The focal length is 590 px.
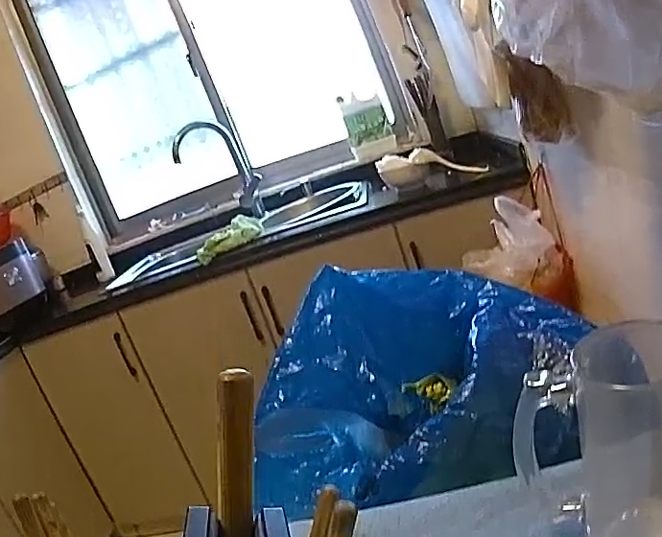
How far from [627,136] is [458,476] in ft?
1.561

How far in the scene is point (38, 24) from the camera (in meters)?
1.952

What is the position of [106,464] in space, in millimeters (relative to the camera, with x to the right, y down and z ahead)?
(-681, 595, 1637)

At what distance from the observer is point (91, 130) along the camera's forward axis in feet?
6.766

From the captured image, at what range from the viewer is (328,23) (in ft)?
6.216

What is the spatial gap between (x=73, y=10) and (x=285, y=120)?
3.053 ft

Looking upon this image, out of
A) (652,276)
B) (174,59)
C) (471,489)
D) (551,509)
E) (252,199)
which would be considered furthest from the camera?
(174,59)

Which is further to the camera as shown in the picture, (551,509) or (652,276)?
(652,276)

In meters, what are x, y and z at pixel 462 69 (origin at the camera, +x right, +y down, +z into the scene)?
(0.368, -0.543, 1.511)

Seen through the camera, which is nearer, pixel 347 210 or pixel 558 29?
pixel 558 29

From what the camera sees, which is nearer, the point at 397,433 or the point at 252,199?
the point at 397,433

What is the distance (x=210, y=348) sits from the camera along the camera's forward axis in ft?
4.889

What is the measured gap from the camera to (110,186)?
6.931 ft

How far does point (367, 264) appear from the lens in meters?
1.401

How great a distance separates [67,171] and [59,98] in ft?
1.007

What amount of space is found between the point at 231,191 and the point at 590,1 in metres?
1.706

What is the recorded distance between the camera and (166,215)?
210.4 centimetres

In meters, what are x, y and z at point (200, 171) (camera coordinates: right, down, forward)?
(-0.460, -0.359, 2.076)

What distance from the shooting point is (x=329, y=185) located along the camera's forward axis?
73.38 inches

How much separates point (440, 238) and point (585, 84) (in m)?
0.875

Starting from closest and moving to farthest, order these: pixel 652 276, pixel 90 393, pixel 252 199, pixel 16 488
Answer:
pixel 652 276, pixel 16 488, pixel 90 393, pixel 252 199

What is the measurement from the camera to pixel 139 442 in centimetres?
160.1

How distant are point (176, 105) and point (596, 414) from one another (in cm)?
198.1
